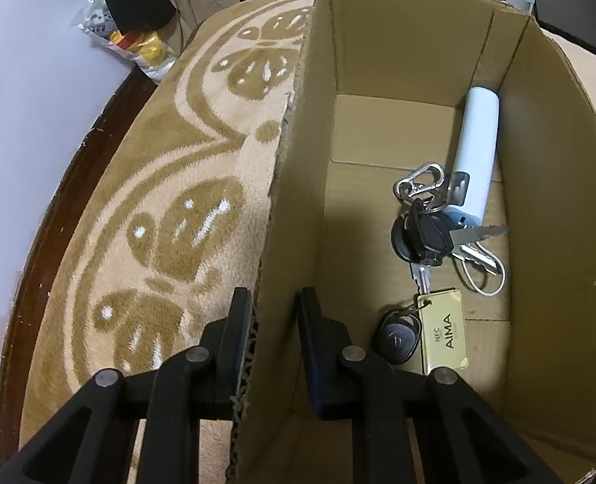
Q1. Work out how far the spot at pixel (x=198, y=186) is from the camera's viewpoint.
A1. 0.242 m

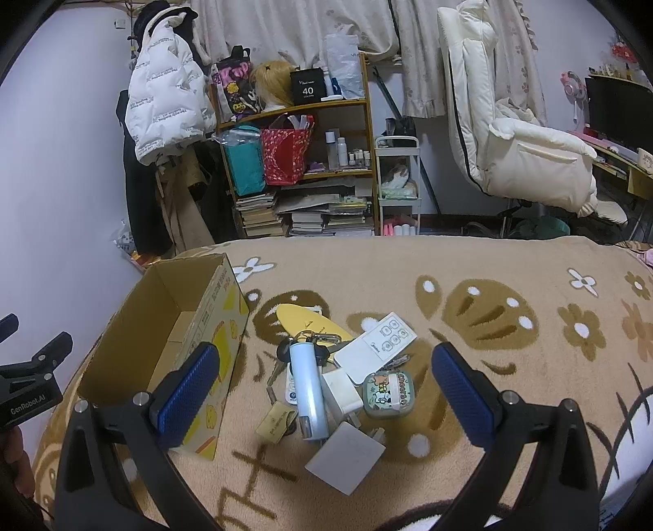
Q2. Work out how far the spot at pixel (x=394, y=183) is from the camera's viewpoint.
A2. 1.079 m

